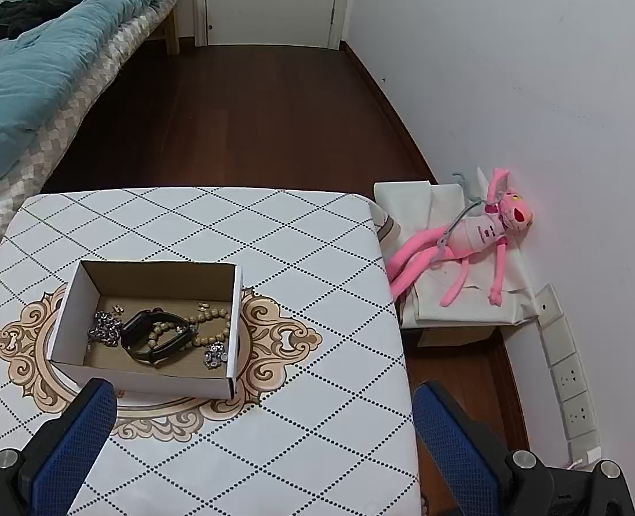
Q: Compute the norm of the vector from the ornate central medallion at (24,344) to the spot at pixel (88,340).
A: 3.6 inches
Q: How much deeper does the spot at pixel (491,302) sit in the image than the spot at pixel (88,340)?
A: 17.0 inches
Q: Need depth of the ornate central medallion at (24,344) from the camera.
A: 11.9 inches
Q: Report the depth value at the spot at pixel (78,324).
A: 11.9 inches
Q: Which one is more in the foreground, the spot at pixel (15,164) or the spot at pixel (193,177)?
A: the spot at pixel (15,164)
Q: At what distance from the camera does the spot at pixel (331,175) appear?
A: 49.1 inches
